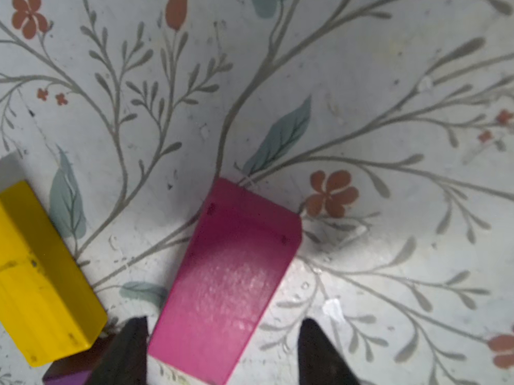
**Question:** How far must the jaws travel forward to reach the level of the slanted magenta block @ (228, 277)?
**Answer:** Along the gripper's pointing direction, the slanted magenta block @ (228, 277) lies ahead of the fingertips by 12 mm.

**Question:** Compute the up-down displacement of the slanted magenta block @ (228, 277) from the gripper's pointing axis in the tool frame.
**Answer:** Aligning the fingers with the slanted magenta block @ (228, 277), as seen in the wrist camera, takes a vertical move of 9 mm up.

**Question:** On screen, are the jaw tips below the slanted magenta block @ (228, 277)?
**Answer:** Yes.

